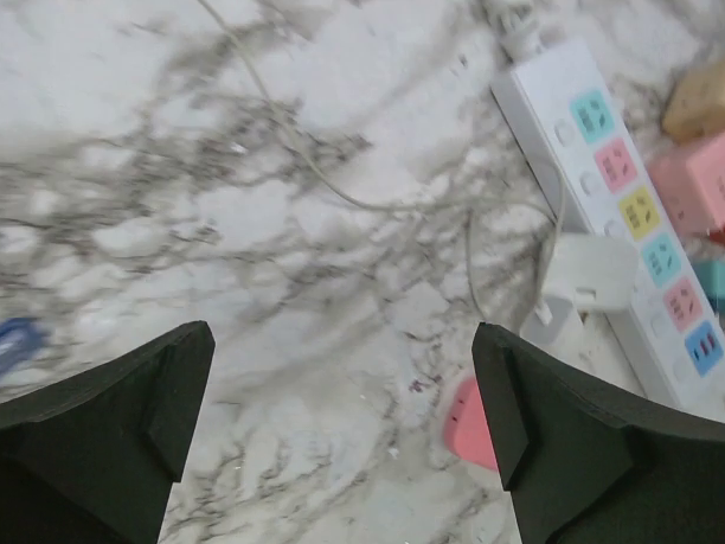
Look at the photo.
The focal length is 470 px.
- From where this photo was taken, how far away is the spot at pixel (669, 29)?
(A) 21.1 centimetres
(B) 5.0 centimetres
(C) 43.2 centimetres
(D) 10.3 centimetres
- (C)
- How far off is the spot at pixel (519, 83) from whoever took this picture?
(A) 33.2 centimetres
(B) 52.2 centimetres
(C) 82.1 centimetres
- (A)
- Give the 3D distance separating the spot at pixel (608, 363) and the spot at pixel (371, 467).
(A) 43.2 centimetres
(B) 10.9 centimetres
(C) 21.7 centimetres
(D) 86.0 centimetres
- (C)
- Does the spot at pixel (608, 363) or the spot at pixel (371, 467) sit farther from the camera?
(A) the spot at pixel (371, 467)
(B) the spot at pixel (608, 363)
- (B)
